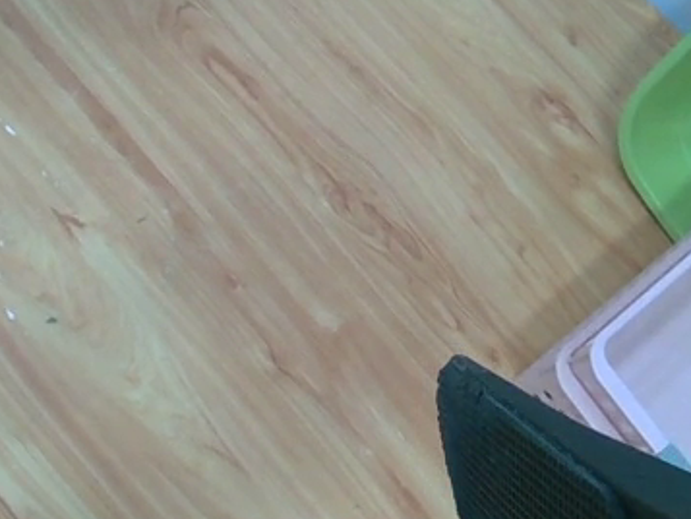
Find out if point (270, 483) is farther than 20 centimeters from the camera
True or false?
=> true
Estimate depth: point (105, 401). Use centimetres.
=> 48.4 centimeters
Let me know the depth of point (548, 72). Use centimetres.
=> 67.3 centimeters
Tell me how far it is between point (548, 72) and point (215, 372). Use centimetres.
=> 35.7 centimeters
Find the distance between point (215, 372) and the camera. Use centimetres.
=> 51.1 centimeters
